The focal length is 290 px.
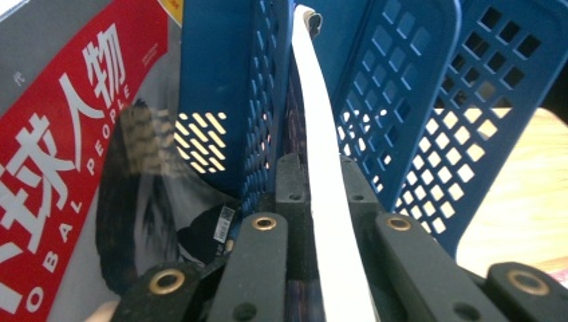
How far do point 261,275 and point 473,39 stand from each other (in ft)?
0.923

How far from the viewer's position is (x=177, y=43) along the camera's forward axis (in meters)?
0.190

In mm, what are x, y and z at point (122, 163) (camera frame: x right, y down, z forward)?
(-78, 1, 139)

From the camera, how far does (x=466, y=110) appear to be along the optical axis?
22.9 cm

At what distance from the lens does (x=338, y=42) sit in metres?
0.220

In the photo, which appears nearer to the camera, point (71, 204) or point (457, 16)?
point (71, 204)

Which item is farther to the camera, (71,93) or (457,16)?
(457,16)

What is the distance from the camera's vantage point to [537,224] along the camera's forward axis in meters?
0.421

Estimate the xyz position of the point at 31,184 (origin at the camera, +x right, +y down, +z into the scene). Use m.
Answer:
(-0.067, 0.006, 0.077)

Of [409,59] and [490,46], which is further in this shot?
[490,46]

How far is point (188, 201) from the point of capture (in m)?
0.274

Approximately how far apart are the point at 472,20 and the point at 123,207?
0.873 feet

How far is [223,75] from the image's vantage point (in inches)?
8.76

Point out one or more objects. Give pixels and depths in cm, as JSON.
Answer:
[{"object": "red-covered magazine", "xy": [68, 134], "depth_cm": 9.4}]

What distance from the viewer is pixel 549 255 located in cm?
39.0

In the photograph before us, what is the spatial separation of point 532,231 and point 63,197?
541 millimetres

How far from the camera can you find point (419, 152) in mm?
280

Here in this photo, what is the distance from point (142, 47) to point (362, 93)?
0.502ft
